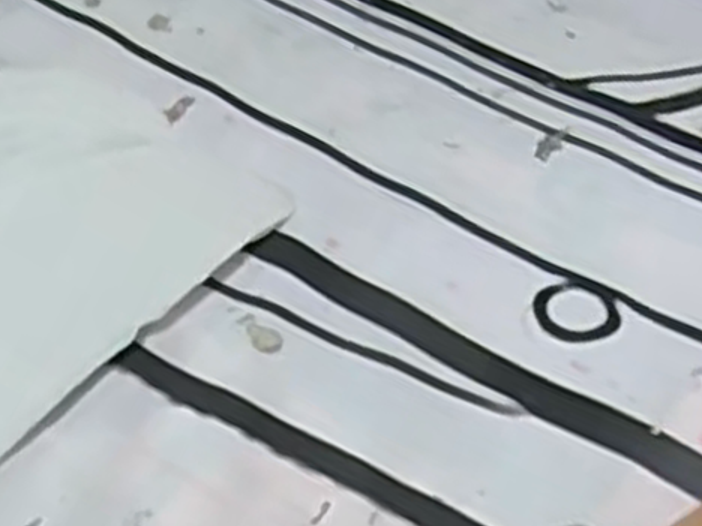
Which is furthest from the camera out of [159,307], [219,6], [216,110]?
[219,6]

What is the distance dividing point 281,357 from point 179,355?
0.113 ft

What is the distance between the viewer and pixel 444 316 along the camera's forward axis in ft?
1.360

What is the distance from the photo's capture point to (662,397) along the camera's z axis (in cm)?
38.1

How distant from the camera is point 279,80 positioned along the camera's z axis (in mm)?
499

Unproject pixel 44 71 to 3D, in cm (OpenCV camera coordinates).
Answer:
(-13.1, -8.2, 49.1)

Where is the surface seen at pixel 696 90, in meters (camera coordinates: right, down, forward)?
(0.150, -0.075, 0.498)

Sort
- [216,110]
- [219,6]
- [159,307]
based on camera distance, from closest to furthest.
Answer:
[159,307]
[216,110]
[219,6]

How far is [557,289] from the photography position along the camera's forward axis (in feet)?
1.381

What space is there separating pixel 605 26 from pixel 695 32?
1.63 inches

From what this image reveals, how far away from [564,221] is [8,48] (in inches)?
9.92

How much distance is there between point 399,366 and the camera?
15.72 inches

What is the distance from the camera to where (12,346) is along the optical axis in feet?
1.263

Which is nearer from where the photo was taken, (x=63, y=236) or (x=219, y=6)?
(x=63, y=236)

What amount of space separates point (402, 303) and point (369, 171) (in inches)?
2.66

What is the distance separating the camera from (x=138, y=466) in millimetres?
365

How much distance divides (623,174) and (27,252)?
9.12 inches

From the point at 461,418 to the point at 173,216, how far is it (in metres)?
0.131

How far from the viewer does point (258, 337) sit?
0.402 m

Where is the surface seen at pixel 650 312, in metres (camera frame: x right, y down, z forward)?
(0.106, 0.017, 0.411)

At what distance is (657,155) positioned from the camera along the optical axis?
47.1cm

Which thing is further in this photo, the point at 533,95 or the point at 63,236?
the point at 533,95
